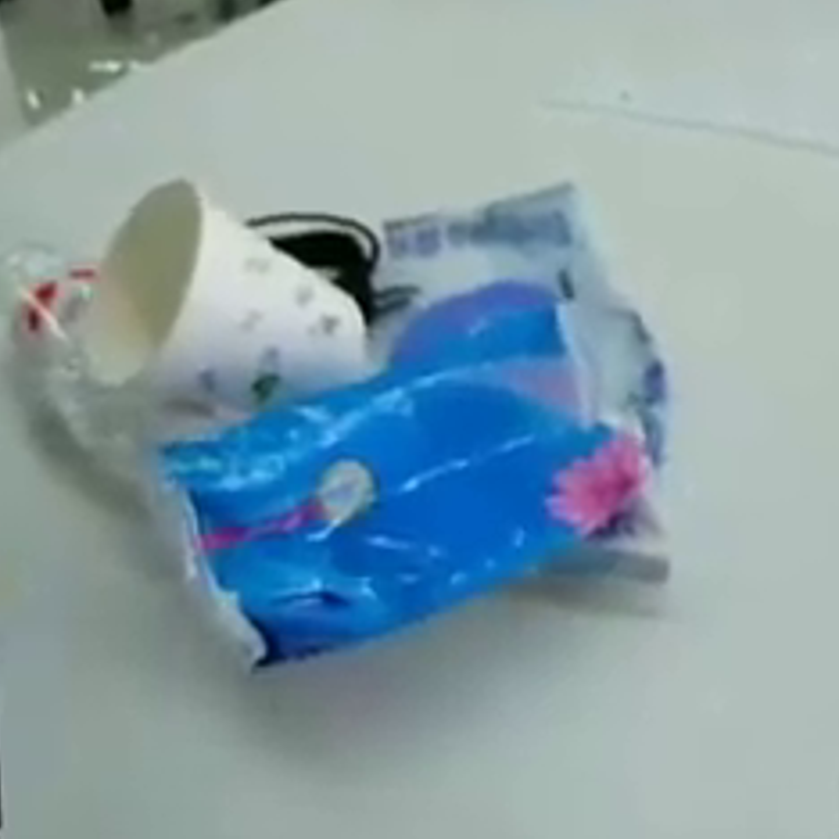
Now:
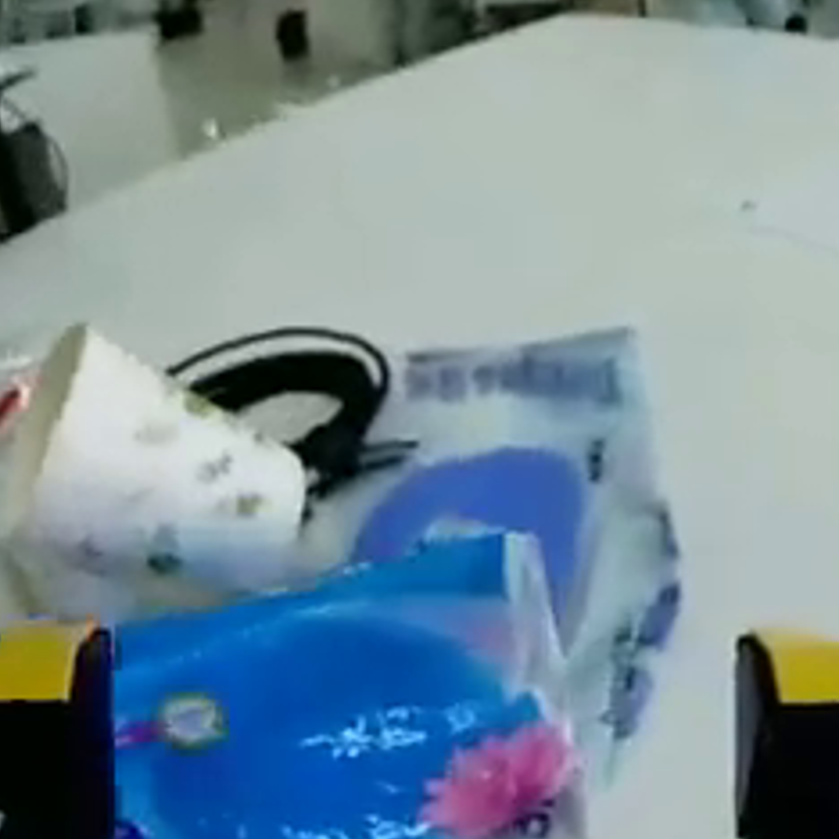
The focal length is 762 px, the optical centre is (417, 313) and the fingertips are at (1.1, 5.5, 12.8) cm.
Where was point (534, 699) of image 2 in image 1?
[605, 425]
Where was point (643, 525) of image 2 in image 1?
[620, 324]
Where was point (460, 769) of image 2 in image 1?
[569, 480]
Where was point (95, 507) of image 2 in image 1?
[215, 337]
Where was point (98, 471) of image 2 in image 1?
[218, 302]
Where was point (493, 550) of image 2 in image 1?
[548, 321]
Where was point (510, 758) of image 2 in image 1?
[602, 467]
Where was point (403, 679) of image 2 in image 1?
[506, 425]
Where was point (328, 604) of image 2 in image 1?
[432, 375]
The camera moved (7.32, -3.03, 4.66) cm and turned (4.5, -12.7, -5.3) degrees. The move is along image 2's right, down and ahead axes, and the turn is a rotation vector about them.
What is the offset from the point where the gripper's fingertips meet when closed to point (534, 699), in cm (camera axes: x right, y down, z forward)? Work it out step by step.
Same point in image 1: (605, 425)
Lens distortion: large, but it mostly cancels out here
Without the rotation = (605, 425) rotated by (-4.5, 12.7, 5.3) degrees = (787, 526)
Shift in x = 787 - 534 = 253 px
Pixels from centre = 787 - 417 = 370 px
Depth = (focal length * move right - pixels from centre * move ahead) / shift = (762 * 7.32 - 370 * 4.66) / 253 = (5577.84 - 1724.2) / 253 = 3853.64 / 253 = 15.2 cm
Right of the camera ~ 2.6 cm
Down from the camera ~ 8.5 cm
Offset = (right, down, depth) - fingertips = (2.6, 8.5, 15.2) - (1.1, 5.5, 12.8) = (1.5, 3.0, 2.4) cm
Would closing now pinch that exact spot? no
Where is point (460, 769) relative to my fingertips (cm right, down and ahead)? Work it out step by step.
Same point in image 1: (569, 480)
Lens distortion: large, but it mostly cancels out here
Without the rotation = (569, 480) rotated by (-4.5, 12.7, 5.3) degrees = (740, 582)
Shift in x = 740 - 460 = 280 px
Pixels from centre = 740 - 417 = 323 px
Depth = (focal length * move right - pixels from centre * move ahead) / shift = (762 * 7.32 - 323 * 4.66) / 280 = (5577.84 - 1505.18) / 280 = 4072.66 / 280 = 14.5 cm
Right of the camera ~ 0.9 cm
Down from the camera ~ 10.0 cm
Offset = (right, down, depth) - fingertips = (0.9, 10.0, 14.5) - (1.1, 5.5, 12.8) = (-0.2, 4.5, 1.7) cm
Would closing now pinch that exact spot? no
